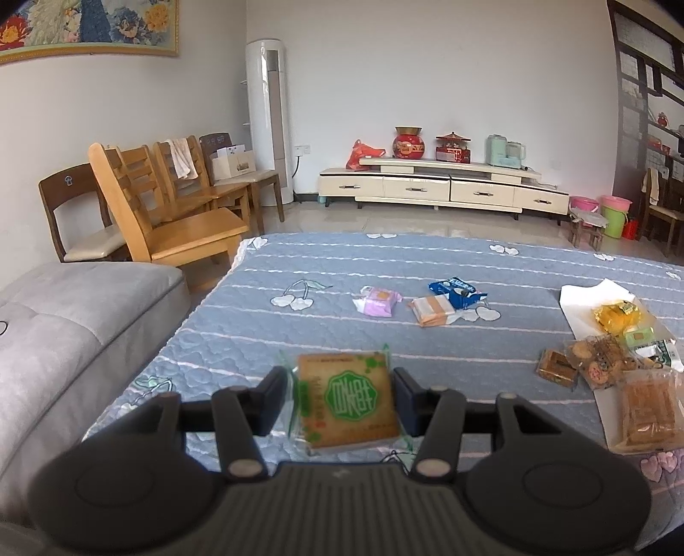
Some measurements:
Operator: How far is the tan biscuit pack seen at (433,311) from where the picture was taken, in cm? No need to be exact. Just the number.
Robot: 37
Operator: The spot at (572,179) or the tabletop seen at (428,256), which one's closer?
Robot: tabletop seen at (428,256)
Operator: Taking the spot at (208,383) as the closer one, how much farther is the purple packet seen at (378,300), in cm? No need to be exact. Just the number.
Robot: 8
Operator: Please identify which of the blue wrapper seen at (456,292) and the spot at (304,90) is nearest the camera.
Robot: blue wrapper seen at (456,292)
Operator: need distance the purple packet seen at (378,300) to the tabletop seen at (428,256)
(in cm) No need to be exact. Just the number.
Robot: 20
